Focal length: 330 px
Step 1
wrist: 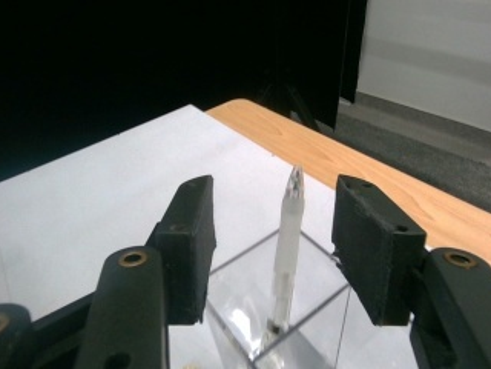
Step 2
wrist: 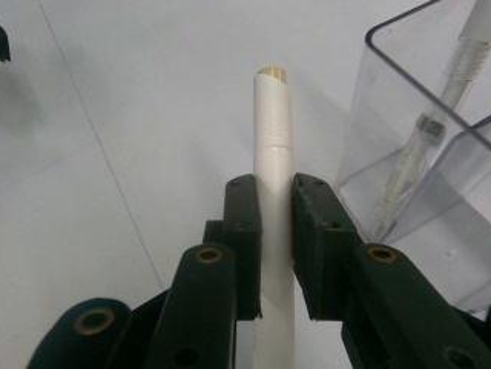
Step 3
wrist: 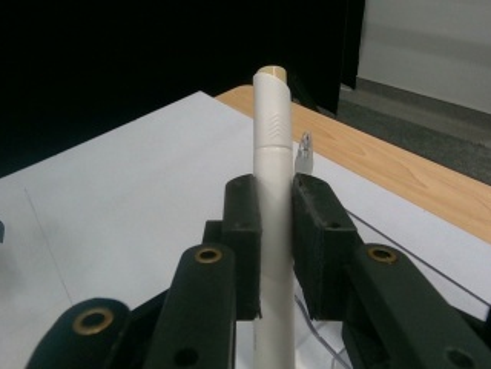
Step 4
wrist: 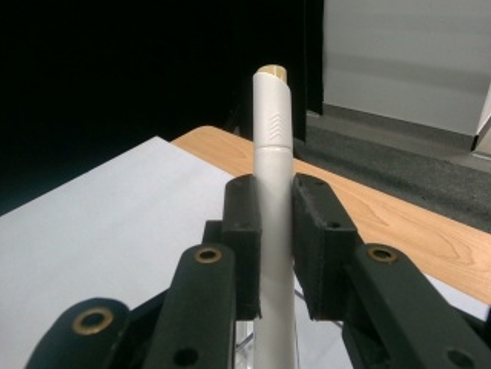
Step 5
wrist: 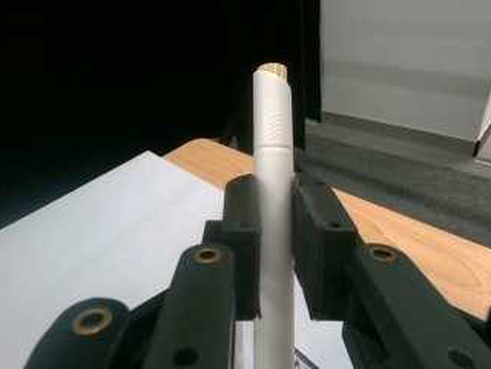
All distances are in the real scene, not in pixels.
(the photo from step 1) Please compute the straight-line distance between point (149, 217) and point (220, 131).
~6.7 inches.
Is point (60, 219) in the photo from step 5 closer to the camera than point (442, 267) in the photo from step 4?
No.
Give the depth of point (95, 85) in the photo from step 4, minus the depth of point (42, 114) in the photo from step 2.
24.1 inches.
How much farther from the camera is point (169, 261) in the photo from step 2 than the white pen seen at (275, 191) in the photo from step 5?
3.3 inches.
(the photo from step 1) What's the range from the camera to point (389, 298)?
~3.0 inches.
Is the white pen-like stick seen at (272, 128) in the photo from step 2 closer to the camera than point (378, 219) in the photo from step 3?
Yes.
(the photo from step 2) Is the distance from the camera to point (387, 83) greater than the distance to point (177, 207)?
No.
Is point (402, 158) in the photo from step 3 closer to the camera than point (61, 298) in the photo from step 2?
No.
